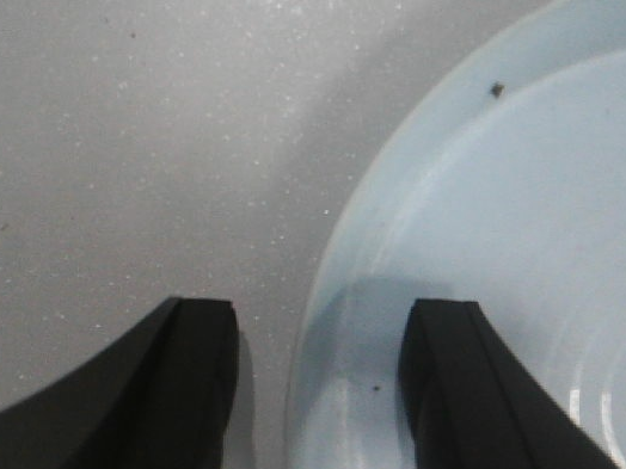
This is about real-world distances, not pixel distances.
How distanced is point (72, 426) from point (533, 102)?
0.107 m

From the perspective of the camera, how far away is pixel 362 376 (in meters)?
0.126

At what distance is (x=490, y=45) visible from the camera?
4.77 inches

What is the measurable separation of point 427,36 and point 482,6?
0.54 inches

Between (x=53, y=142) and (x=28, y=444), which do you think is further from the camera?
(x=53, y=142)

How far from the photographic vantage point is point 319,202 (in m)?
0.126

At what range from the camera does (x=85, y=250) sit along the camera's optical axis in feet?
0.415

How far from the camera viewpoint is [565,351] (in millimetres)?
127

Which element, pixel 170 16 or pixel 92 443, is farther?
pixel 170 16

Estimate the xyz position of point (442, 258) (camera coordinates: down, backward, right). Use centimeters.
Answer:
(0.5, -12.7, 2.8)

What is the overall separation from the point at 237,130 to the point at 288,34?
2.4 cm

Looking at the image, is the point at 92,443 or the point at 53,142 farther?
the point at 53,142

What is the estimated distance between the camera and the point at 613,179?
0.415 ft

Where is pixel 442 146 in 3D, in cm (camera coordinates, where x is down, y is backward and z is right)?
(-1.9, -12.5, 2.8)

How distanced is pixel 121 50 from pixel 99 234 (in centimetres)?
4.0

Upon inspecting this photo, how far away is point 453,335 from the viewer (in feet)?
0.338

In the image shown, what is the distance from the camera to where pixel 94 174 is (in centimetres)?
12.6

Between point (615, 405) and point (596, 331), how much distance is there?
16 mm

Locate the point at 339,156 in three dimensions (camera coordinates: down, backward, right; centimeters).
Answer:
(-1.7, -12.6, 0.6)

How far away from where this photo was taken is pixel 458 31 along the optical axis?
0.126 meters
